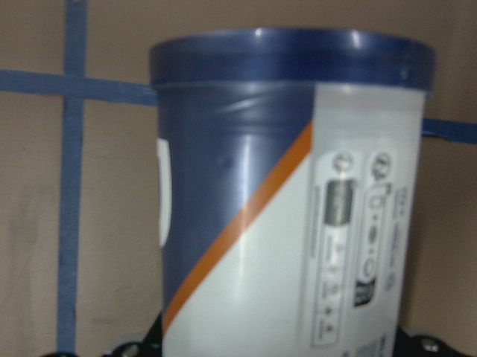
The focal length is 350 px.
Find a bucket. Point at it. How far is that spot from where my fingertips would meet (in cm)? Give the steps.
Where the fingertips would meet: pixel (265, 304), depth ~ 16.0 cm
Bucket: pixel (291, 126), depth ~ 7.4 cm
Forward = object depth - fingertip depth = 7.4 - 16.0 = -8.6 cm
Right of the fingertips ~ -0.1 cm
Down from the fingertips ~ -6.9 cm
Distance = sqrt(forward**2 + right**2 + down**2) = sqrt((-8.6)**2 + (-0.1)**2 + (-6.9)**2) = 11.0 cm
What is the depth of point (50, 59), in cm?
16.1
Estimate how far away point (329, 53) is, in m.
0.072
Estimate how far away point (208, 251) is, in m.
0.085
